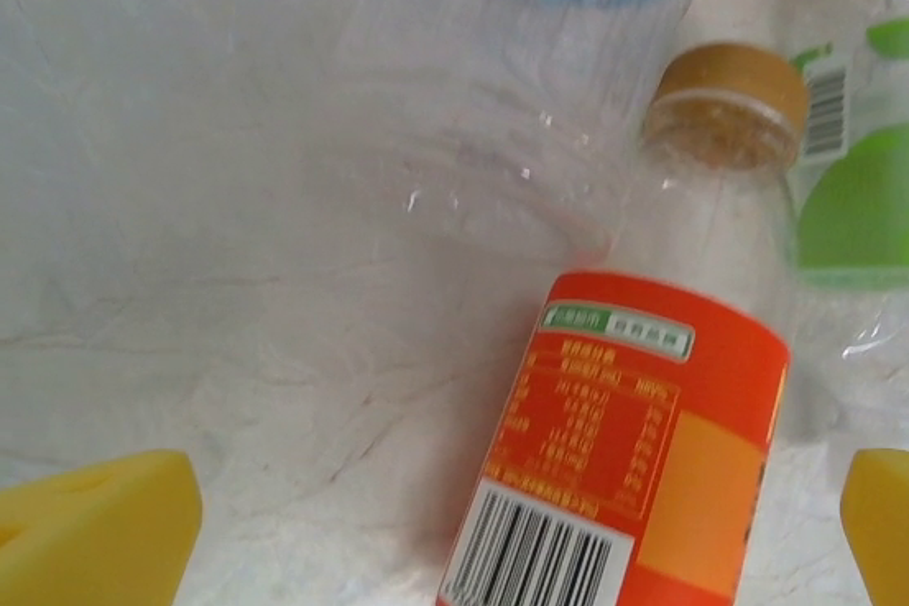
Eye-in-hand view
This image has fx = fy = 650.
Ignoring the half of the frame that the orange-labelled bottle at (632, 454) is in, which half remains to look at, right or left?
left

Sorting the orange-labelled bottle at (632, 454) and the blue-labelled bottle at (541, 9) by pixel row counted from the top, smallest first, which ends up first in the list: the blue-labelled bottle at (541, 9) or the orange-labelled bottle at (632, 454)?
the blue-labelled bottle

